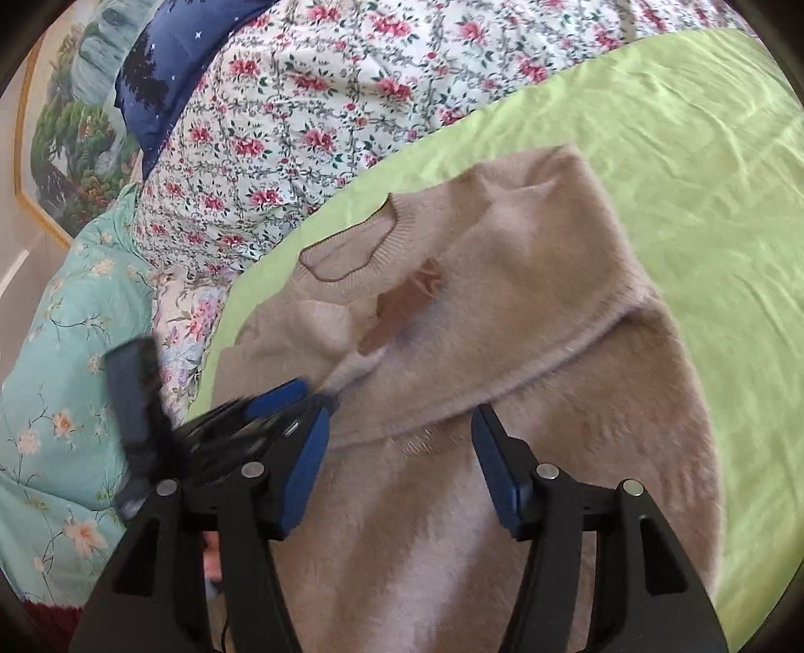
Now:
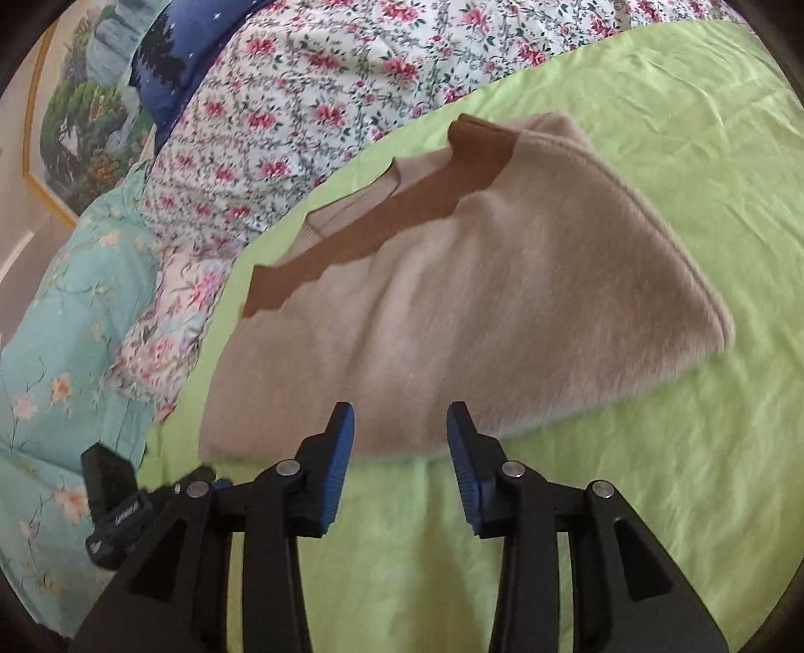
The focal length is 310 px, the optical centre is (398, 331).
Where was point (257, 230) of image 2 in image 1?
[250, 258]
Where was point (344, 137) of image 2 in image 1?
[337, 163]
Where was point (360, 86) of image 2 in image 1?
[350, 109]
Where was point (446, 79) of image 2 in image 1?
[442, 100]
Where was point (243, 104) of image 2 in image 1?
[229, 131]
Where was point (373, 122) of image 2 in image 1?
[366, 147]
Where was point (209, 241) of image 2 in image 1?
[203, 268]
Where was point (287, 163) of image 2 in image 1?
[278, 191]
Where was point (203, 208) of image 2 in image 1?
[194, 237]
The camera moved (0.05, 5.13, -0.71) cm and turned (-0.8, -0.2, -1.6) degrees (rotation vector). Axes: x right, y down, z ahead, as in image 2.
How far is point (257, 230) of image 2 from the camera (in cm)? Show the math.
Same point in image 1: (250, 258)
Lens distortion: too large to triangulate
Depth by eye ≈ 65.0 cm
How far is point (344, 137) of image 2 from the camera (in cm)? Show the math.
Same point in image 1: (337, 163)
Lens distortion: too large to triangulate
Depth by eye ≈ 47.5 cm
